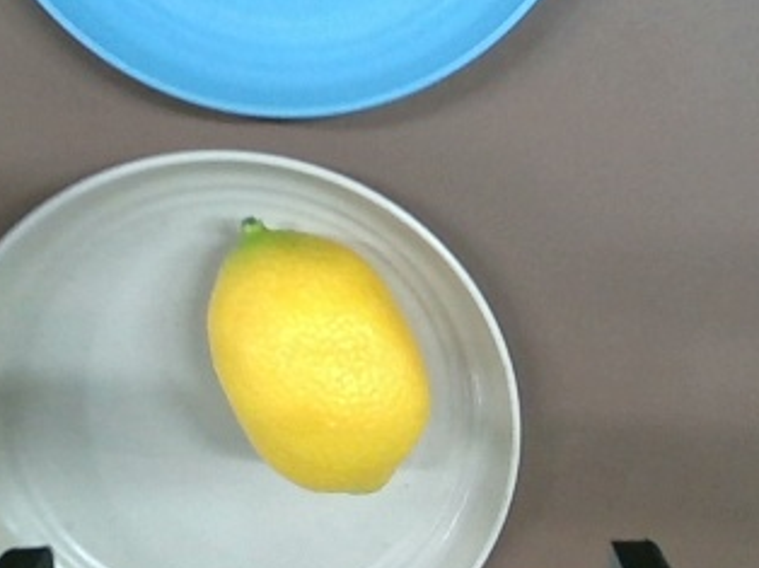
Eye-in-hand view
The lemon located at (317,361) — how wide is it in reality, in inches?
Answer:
2
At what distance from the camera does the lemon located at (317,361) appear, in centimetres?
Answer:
27
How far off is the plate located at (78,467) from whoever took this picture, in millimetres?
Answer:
332
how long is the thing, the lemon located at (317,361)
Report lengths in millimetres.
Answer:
92
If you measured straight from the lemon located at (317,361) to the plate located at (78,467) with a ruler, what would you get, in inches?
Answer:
5
